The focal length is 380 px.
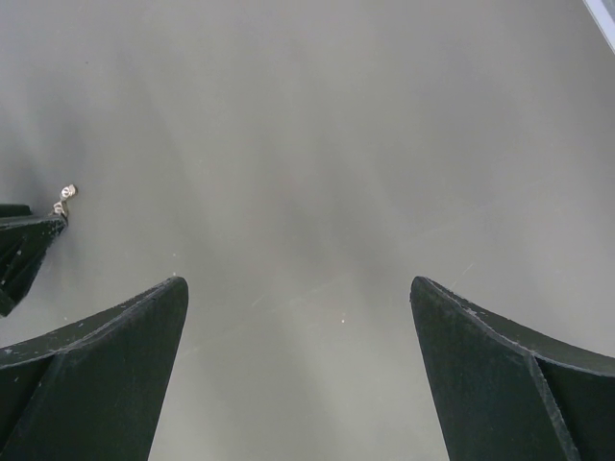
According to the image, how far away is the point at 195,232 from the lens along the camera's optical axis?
0.968 feet

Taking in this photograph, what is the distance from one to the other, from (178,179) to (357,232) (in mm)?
147

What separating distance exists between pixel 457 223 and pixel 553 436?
0.212 metres

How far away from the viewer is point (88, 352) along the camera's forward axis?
84 millimetres

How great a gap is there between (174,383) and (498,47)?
1.138 feet

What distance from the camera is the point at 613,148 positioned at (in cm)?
24.3

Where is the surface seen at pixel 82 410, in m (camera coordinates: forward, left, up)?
(0.081, 0.049, -0.039)

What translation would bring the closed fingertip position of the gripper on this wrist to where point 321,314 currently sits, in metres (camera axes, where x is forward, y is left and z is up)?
(0.131, -0.014, -0.040)

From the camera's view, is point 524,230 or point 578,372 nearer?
point 578,372

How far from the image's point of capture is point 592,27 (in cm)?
24.4

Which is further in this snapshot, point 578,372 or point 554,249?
point 554,249

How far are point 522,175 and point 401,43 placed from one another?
0.408 feet

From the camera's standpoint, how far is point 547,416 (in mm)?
64

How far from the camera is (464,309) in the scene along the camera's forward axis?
105mm

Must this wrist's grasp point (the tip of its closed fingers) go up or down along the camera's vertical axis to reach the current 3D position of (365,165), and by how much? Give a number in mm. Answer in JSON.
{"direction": "up", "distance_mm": 69}

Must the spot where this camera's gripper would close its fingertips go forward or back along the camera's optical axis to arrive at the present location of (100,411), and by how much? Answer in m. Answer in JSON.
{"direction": "back", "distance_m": 0.061}

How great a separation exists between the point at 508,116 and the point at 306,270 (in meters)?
0.177

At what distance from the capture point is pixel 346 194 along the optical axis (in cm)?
27.4

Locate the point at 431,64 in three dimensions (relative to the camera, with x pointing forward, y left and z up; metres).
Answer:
(0.261, -0.087, 0.118)

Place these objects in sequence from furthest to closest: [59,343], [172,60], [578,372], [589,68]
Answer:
[172,60] → [589,68] → [59,343] → [578,372]

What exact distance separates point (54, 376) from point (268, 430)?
0.251m

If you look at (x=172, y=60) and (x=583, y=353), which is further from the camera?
(x=172, y=60)

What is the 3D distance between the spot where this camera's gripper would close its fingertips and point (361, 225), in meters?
0.134

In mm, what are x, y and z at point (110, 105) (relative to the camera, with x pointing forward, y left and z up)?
(305, 161, 105)

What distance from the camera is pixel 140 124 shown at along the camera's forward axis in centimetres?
30.0

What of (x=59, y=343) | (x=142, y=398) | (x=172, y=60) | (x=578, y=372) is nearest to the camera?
(x=578, y=372)

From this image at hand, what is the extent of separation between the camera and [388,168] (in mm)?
269
